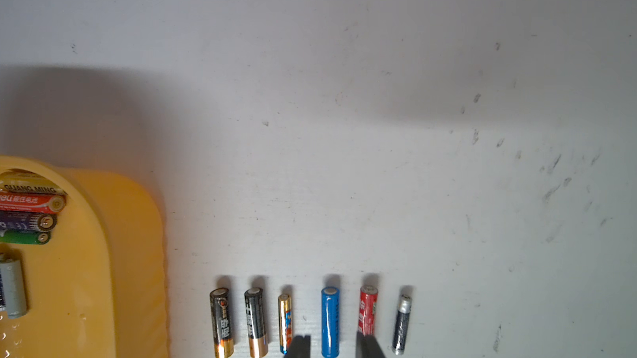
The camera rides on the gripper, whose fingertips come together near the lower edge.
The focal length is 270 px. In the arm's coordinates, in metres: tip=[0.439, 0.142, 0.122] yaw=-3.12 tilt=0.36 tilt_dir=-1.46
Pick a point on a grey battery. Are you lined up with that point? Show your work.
Grey battery: pixel (12, 279)
Spot straight below the gripper: (334, 254)
Error right in the image ≈ -0.247 m
Error up in the image ≈ -0.020 m
Image right, in the arm's axes = (cos(yaw), sin(yaw)) = (cos(-3.12), sin(-3.12)) = (-1.000, -0.022)
Image up, in the arm's axes = (-sin(yaw), cos(yaw)) = (0.022, -1.000)
Move = error right * image right + error up * image up = -0.247 * (-1.000, -0.022) + (-0.020) * (0.022, -1.000) = (0.247, 0.025) m
Goal = tip + move = (0.439, 0.142) + (0.247, 0.025) = (0.686, 0.167) m
Length of the move = sqrt(0.247^2 + 0.025^2) = 0.248 m
Lined up (within 0.02 m)? 0.248 >= 0.02, so no
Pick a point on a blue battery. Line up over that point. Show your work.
Blue battery: pixel (330, 293)
Spot straight below the gripper: (334, 254)
Error right in the image ≈ -0.003 m
Error up in the image ≈ -0.025 m
Image right, in the arm's axes = (cos(yaw), sin(yaw)) = (cos(-3.12), sin(-3.12)) = (-1.000, -0.022)
Image up, in the arm's axes = (-sin(yaw), cos(yaw)) = (0.022, -1.000)
Move = error right * image right + error up * image up = -0.003 * (-1.000, -0.022) + (-0.025) * (0.022, -1.000) = (0.002, 0.025) m
Goal = tip + move = (0.439, 0.142) + (0.002, 0.025) = (0.441, 0.167) m
Length of the move = sqrt(0.002^2 + 0.025^2) = 0.025 m
Lined up before the move (within 0.02 m)? 0.025 >= 0.02, so no
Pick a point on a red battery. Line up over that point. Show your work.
Red battery: pixel (367, 308)
Spot straight below the gripper: (334, 254)
Error right in the image ≈ 0.024 m
Error up in the image ≈ -0.034 m
Image right, in the arm's axes = (cos(yaw), sin(yaw)) = (cos(-3.12), sin(-3.12)) = (-1.000, -0.022)
Image up, in the arm's axes = (-sin(yaw), cos(yaw)) = (0.022, -1.000)
Move = error right * image right + error up * image up = 0.024 * (-1.000, -0.022) + (-0.034) * (0.022, -1.000) = (-0.025, 0.033) m
Goal = tip + move = (0.439, 0.142) + (-0.025, 0.033) = (0.414, 0.175) m
Length of the move = sqrt((-0.025)^2 + 0.033^2) = 0.041 m
Lined up before the move (within 0.02 m)? 0.041 >= 0.02, so no
